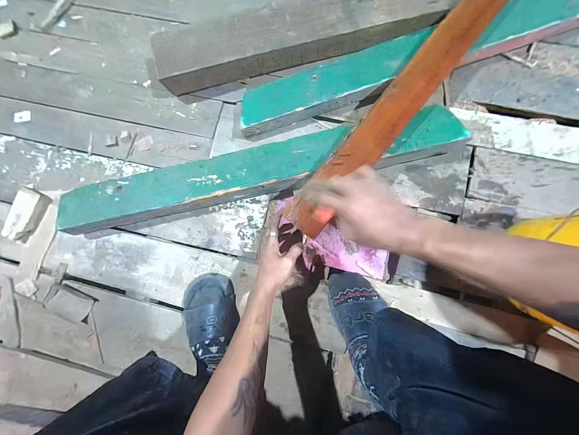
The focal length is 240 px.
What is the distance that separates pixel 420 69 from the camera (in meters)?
0.518

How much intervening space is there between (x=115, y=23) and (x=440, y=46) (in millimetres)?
863

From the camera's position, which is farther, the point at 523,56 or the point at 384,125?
the point at 523,56

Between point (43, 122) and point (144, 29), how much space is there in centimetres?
37.8

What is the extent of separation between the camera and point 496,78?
61.8 centimetres

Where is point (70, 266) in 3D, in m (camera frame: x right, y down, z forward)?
(-0.563, 0.127, 0.628)

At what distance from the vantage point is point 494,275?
24.1cm

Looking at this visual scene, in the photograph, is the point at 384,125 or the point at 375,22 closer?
the point at 384,125

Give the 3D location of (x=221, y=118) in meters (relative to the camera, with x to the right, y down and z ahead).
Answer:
(-0.180, -0.263, 0.649)

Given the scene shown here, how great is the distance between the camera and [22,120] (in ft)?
2.170

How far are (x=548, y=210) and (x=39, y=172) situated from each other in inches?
50.89

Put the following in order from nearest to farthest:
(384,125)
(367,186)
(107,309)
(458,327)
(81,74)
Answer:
(367,186), (384,125), (458,327), (107,309), (81,74)

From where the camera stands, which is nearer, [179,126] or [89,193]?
[89,193]

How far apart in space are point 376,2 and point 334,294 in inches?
26.93

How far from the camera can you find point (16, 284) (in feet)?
2.068

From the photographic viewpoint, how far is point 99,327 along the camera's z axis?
60.7 centimetres

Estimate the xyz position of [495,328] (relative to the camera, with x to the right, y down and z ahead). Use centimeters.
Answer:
(46.4, 25.0, 55.0)

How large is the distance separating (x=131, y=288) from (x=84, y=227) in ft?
0.600

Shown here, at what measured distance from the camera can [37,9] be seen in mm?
706

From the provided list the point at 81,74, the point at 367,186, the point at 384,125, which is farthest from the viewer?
the point at 81,74

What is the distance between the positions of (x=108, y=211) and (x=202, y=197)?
0.229 m

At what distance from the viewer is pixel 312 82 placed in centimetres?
59.0

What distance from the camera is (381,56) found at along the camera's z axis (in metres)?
0.587
